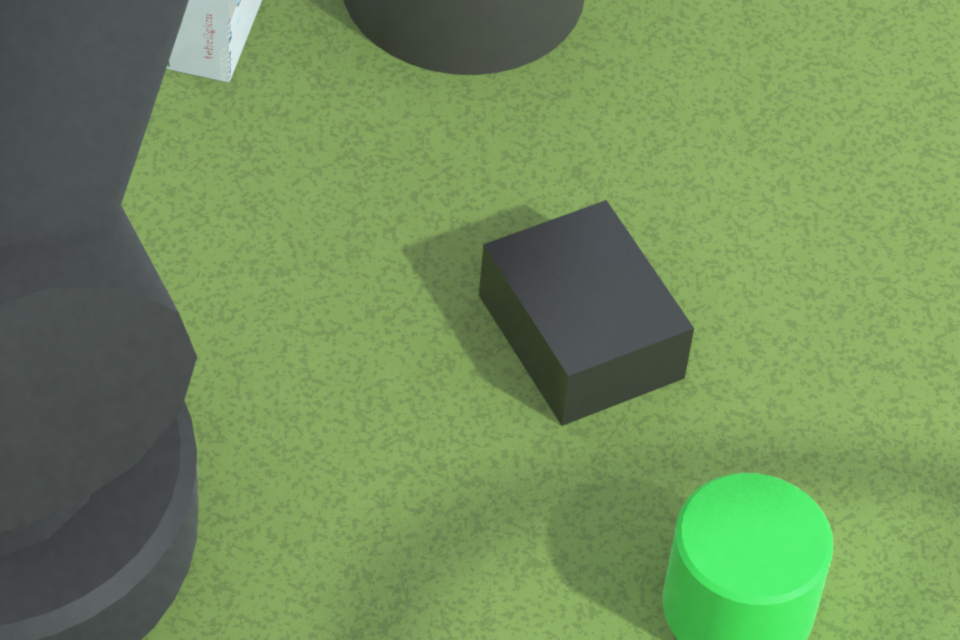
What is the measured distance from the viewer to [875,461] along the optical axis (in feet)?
2.667

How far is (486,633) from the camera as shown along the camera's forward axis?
0.772 meters

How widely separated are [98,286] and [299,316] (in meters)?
0.186

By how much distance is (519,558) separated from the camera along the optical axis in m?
0.787

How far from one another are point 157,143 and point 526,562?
7.02 inches

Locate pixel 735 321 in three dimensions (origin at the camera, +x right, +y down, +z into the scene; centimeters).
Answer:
(7.3, 0.0, 84.0)

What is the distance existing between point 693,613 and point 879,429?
0.312 ft

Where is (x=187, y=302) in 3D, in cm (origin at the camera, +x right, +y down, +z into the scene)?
(-8.2, -0.5, 83.3)

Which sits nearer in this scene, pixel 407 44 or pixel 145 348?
pixel 145 348

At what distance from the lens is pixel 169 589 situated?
76.1 cm

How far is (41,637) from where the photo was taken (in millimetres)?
727

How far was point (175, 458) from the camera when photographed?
29.83 inches

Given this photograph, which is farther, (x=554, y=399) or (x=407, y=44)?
(x=407, y=44)

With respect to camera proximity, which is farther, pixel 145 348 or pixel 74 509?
pixel 74 509

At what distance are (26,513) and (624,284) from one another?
195 millimetres

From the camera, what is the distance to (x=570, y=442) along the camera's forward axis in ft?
2.661

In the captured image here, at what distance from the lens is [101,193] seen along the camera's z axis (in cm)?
65.3
